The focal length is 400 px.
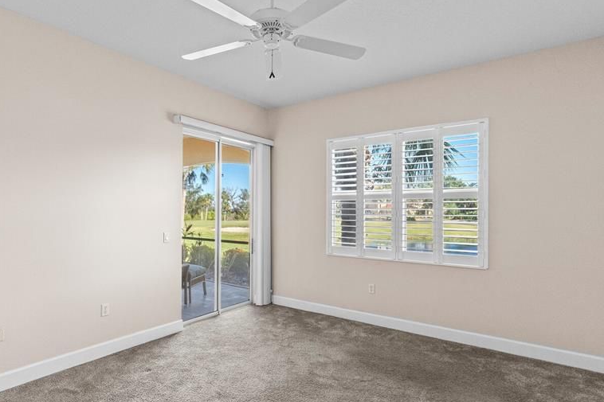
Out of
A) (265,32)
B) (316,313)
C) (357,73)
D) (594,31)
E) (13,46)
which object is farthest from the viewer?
(316,313)

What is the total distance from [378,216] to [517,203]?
4.45ft

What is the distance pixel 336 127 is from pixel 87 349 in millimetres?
3597

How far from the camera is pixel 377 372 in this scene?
3.29m

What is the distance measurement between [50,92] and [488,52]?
3780 millimetres

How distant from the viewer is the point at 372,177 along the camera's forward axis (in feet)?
15.5

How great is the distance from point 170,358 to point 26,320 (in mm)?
1183

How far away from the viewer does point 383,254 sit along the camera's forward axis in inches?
181

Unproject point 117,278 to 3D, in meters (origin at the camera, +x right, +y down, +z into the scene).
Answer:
(-1.71, 0.71, 3.50)

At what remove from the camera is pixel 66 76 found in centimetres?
309

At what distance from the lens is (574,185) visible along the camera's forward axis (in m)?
3.63

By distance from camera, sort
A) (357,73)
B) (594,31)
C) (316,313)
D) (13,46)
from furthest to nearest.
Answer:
1. (316,313)
2. (357,73)
3. (594,31)
4. (13,46)

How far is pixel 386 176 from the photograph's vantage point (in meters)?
4.62

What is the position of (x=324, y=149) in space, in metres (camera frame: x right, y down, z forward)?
(0.27, -0.65, 5.08)

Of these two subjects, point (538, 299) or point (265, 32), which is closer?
point (265, 32)

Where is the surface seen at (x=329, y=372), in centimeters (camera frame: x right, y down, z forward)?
(21, 139, 322)

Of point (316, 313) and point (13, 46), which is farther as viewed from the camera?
point (316, 313)

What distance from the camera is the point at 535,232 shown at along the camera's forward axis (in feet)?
12.4

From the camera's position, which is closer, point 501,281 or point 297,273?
point 501,281

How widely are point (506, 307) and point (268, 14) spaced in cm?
335

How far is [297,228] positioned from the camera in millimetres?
5277

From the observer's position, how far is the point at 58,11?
9.04 feet

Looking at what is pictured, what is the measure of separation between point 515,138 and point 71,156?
394cm
